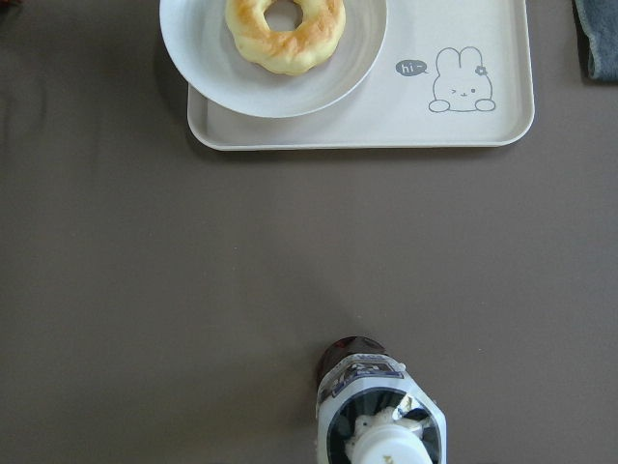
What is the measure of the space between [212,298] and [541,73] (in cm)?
36.2

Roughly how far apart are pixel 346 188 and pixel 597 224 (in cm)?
22.1

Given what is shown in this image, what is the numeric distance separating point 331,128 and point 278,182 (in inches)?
2.73

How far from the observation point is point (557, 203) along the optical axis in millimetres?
393

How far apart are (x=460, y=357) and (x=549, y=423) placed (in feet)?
0.29

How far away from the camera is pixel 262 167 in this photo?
406 millimetres

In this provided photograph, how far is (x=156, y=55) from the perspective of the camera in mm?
426

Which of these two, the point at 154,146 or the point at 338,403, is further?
the point at 154,146

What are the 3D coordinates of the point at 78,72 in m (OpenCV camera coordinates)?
(-0.221, -0.152, 0.426)

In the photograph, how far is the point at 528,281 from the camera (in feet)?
1.26

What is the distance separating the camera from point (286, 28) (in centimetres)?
41.3

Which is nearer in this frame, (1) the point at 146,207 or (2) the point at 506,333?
(2) the point at 506,333

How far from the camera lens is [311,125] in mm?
408

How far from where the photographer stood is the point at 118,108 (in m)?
0.42

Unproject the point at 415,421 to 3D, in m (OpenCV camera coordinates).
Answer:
(0.047, 0.086, 0.200)

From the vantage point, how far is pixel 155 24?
43.0cm

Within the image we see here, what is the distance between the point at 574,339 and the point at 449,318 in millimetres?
105

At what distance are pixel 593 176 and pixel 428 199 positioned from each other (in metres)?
0.15

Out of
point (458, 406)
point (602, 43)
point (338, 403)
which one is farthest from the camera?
point (602, 43)

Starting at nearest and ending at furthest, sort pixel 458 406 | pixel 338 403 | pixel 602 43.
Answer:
pixel 338 403
pixel 458 406
pixel 602 43

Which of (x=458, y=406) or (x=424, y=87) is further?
(x=424, y=87)

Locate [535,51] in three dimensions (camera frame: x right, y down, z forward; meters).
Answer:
(0.209, -0.166, 0.414)

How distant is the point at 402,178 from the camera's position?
1.315ft
